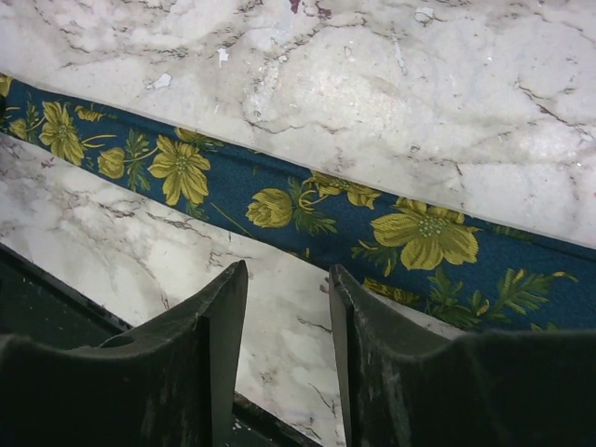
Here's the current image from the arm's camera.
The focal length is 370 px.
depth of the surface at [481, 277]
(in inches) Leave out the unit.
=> 5.5
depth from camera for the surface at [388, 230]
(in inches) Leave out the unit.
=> 6.1
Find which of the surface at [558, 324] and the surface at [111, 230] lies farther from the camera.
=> surface at [111, 230]
